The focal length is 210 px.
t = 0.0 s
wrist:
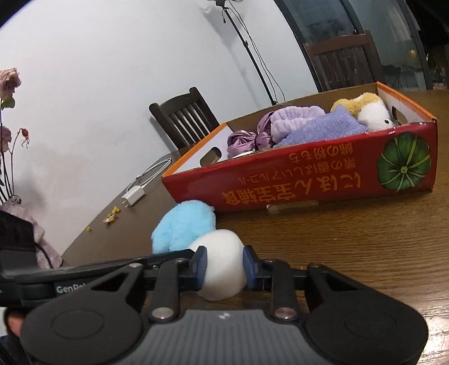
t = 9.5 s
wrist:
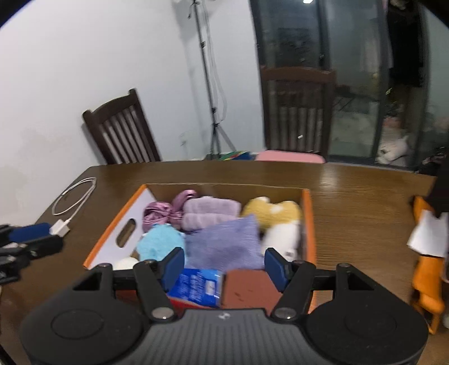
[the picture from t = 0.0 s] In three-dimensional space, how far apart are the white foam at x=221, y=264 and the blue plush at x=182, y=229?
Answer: 8.7 cm
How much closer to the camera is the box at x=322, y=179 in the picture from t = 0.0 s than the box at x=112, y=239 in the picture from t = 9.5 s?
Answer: 14.9 cm
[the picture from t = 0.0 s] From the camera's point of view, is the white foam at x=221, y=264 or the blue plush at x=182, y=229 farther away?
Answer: the blue plush
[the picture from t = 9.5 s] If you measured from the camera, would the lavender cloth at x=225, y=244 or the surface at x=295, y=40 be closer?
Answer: the lavender cloth at x=225, y=244
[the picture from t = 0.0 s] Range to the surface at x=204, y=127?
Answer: 108.6 cm
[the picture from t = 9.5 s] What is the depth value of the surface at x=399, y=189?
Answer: 39.1 cm
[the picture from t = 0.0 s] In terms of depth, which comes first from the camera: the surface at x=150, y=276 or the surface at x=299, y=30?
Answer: the surface at x=150, y=276
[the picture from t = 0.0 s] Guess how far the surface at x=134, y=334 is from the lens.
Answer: 4.2 cm
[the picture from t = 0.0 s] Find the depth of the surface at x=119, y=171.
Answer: 72.4 cm
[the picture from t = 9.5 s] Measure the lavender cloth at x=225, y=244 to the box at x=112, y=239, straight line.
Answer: 19.9 cm
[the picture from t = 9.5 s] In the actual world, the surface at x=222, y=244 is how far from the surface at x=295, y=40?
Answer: 182.3 cm
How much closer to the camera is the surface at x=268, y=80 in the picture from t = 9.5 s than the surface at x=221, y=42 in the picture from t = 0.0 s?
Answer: 51.0 cm
